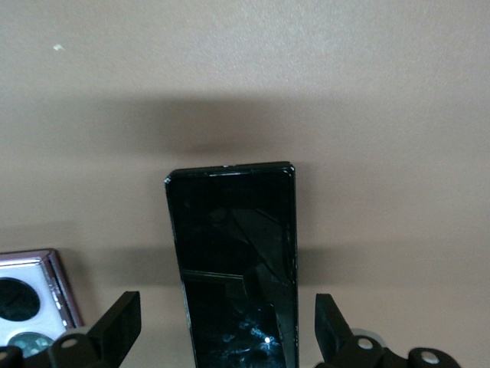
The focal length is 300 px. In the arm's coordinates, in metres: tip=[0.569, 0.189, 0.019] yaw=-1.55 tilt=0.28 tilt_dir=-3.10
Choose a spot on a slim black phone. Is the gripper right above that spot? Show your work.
Slim black phone: pixel (233, 253)
Where the gripper would land: (229, 285)
Error right in the picture: about 0.003 m
Error up in the picture: about 0.022 m
Picture right, in the arm's axes = (cos(yaw), sin(yaw)) = (cos(-1.55), sin(-1.55)) = (0.021, -1.000)
Picture up, in the arm's axes = (-sin(yaw), cos(yaw)) = (1.000, 0.021)
Move = error right * picture right + error up * picture up = 0.003 * (0.021, -1.000) + 0.022 * (1.000, 0.021) = (0.022, -0.003) m
Target = tip + move = (0.569, 0.189) + (0.022, -0.003) = (0.591, 0.186) m
Distance to move = sqrt(0.022^2 + (-0.003)^2) = 0.022 m
Lined up (within 0.02 m)? 0.022 >= 0.02, so no
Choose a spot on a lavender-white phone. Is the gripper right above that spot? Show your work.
Lavender-white phone: pixel (31, 295)
Where the gripper would land: (229, 285)
Error right in the picture: about -0.118 m
Error up in the picture: about -0.004 m
Picture right, in the arm's axes = (cos(yaw), sin(yaw)) = (cos(-1.55), sin(-1.55)) = (0.021, -1.000)
Picture up, in the arm's axes = (-sin(yaw), cos(yaw)) = (1.000, 0.021)
Move = error right * picture right + error up * picture up = -0.118 * (0.021, -1.000) + (-0.004) * (1.000, 0.021) = (-0.006, 0.118) m
Target = tip + move = (0.569, 0.189) + (-0.006, 0.118) = (0.563, 0.307) m
Distance to move = sqrt((-0.006)^2 + 0.118^2) = 0.118 m
Lined up (within 0.02 m)? 0.118 >= 0.02, so no
